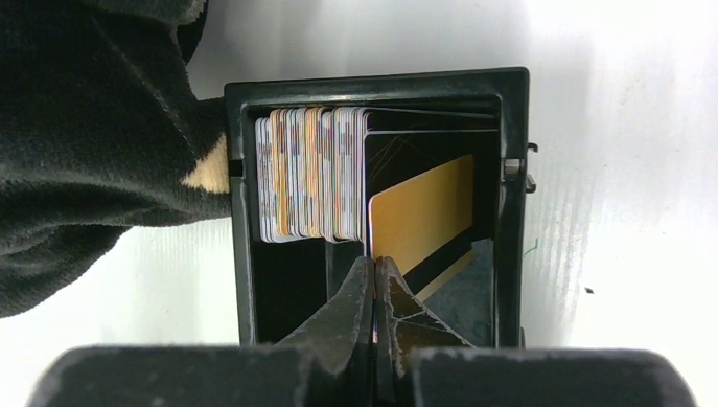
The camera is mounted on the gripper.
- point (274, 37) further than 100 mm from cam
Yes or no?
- yes
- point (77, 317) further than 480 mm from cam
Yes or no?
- no
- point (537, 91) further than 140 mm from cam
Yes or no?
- yes
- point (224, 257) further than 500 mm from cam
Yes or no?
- no
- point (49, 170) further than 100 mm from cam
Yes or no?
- yes
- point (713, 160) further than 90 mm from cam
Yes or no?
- yes
